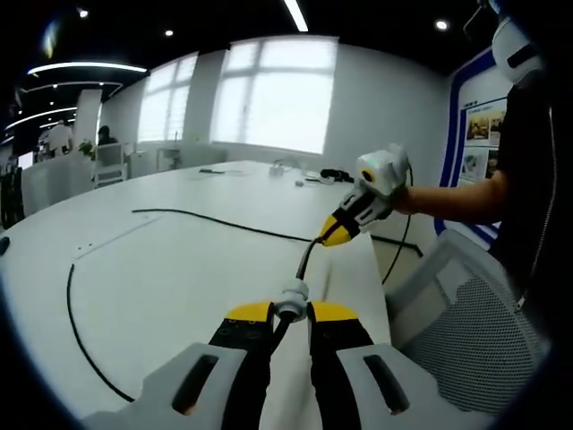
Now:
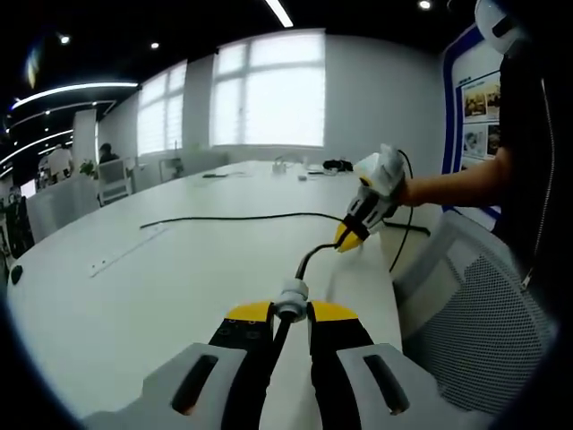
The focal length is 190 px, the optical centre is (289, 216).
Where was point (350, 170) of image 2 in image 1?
[347, 180]
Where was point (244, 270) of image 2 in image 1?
[234, 270]
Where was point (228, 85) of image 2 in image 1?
[236, 82]
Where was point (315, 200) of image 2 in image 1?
[310, 207]
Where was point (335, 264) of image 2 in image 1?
[326, 273]
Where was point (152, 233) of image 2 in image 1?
[144, 221]
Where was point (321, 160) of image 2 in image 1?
[319, 168]
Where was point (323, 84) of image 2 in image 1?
[330, 92]
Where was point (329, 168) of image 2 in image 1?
[327, 177]
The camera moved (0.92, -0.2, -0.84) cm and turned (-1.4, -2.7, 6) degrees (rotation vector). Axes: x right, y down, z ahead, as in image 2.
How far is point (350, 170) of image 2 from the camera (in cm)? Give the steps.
In image 1: (347, 180)
Lens distortion: small
Without the rotation = (347, 180) rotated by (1.4, 2.7, -6) degrees = (353, 168)
Parallax in x = 353 - 350 = 3 px, too small to triangulate
Estimated depth ≈ 156.1 cm
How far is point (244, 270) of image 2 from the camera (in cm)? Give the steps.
In image 1: (234, 270)
Lens distortion: small
Without the rotation = (234, 270) rotated by (1.4, 2.7, -6) degrees = (249, 269)
Parallax in x = 249 - 244 = 5 px, too small to triangulate
Estimated depth ≈ 33.3 cm
